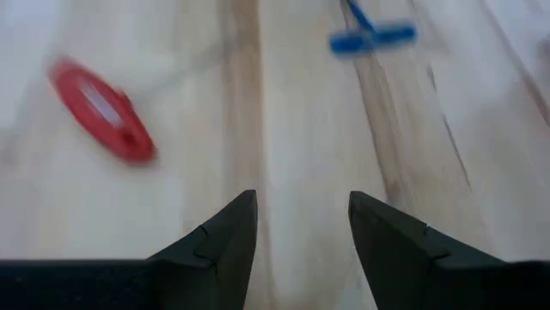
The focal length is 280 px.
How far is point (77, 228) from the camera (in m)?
0.13
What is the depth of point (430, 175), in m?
0.17
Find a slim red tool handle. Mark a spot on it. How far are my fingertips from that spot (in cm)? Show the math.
Where the fingertips would meet: at (305, 203), depth ≈ 10.9 cm
Slim red tool handle: at (100, 107), depth ≈ 14.3 cm
Ahead = object depth - fingertip depth = 14.3 - 10.9 = 3.4 cm
Right of the fingertips ≈ -10.4 cm
Down from the fingertips ≈ -4.4 cm
Straight-line distance = √(ahead² + right² + down²) = √(3.4² + (-10.4)² + (-4.4)²) = 11.8 cm
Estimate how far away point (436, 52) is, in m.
0.22
